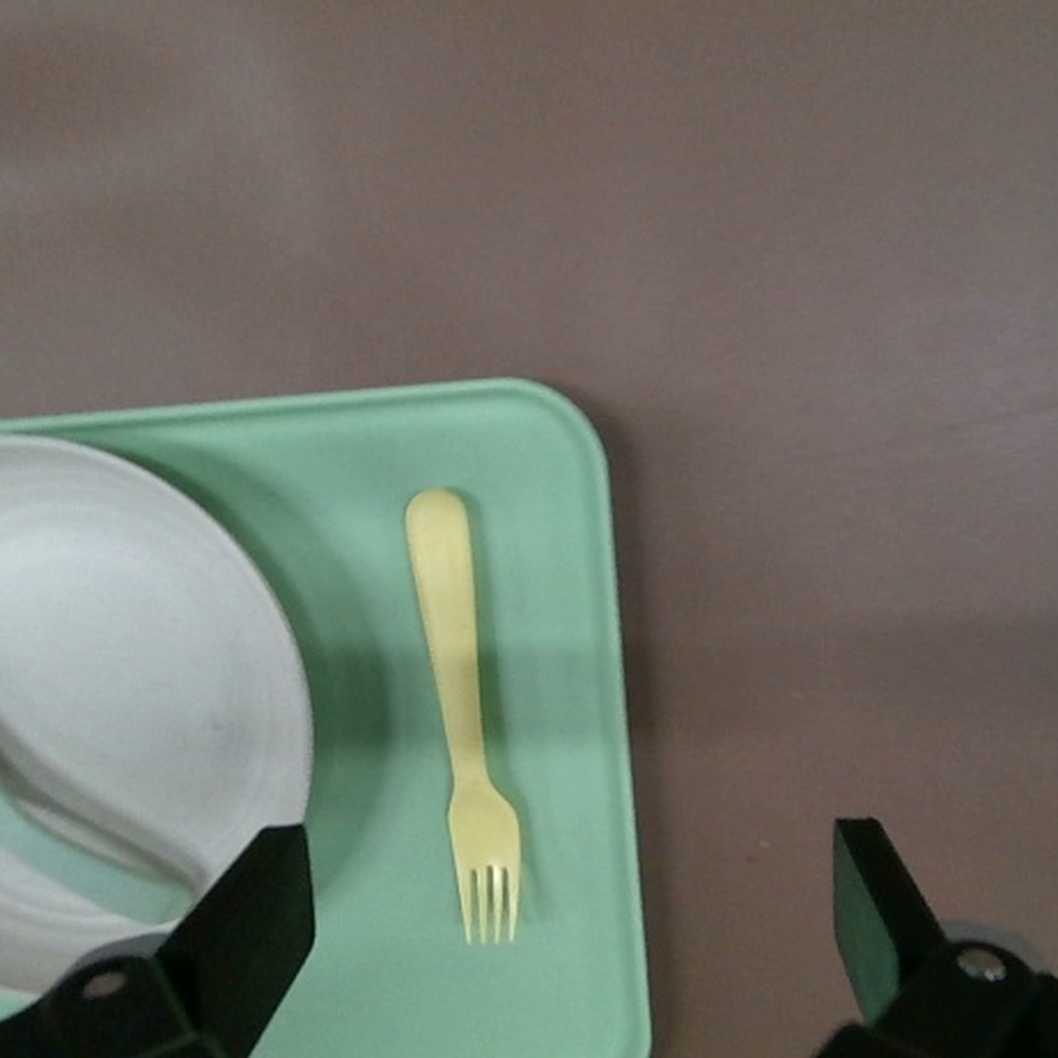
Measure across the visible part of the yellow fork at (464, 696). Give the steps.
True size ≈ 16.3 cm
Endpoints: (435, 489), (500, 941)
Apparent size = √((500 - 435)² + (941 - 489)²) = 457 px
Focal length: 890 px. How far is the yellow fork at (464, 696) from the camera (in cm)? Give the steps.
Distance from the camera = focal length × true size / apparent size = 890 × 16.3 / 457 = 31.7 cm
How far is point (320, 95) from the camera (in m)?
0.29
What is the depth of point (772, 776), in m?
0.31
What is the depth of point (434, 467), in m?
0.30
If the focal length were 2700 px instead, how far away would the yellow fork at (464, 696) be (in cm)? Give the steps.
Distance from the camera = focal length × true size / apparent size = 2700 × 16.3 / 457 = 96.3 cm
